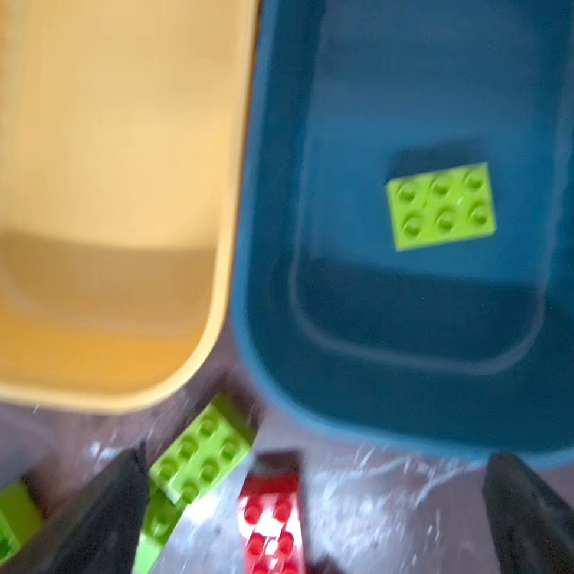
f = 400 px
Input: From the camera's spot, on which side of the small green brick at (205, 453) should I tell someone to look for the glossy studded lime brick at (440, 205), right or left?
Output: Right
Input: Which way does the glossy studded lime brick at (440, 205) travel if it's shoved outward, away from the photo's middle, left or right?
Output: Right
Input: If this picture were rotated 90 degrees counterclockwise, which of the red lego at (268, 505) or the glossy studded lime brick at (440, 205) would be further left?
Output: The glossy studded lime brick
